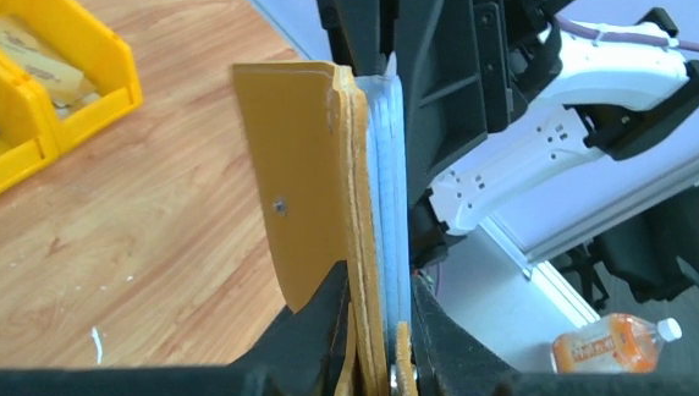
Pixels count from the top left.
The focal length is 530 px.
From the viewpoint of this photo, point [422, 113] is 17.3 centimetres away.
From the viewpoint of this photo, point [678, 256] is 219.3 centimetres away.
From the viewpoint of this photo, point [66, 251] is 50.9 centimetres away.
From the viewpoint of this photo, point [672, 252] is 230.4 centimetres away.
From the viewpoint of this photo, point [461, 226] is 61.1 centimetres away.
From the viewpoint of this photo, point [673, 110] is 44.6 centimetres away.
The distance between the lens and point [209, 346] is 54.1 centimetres.
